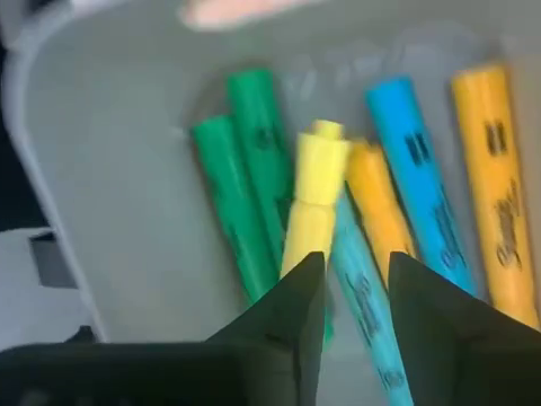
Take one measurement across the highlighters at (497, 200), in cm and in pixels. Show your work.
True span ≈ 1.8 cm
Edge pixels: (475, 203), (523, 197)
Span in pixels = √((523 - 475)² + (203 - 197)²) = 48 px
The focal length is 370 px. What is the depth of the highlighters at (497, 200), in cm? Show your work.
Depth = focal length · true span / span in pixels = 370 · 1.8 / 48 = 13.9 cm
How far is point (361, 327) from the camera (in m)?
0.153
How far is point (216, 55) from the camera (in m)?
0.151
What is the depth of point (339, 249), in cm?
14.3
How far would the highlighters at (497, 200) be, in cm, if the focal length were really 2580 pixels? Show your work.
Depth = focal length · true span / span in pixels = 2580 · 1.8 / 48 = 96.8 cm
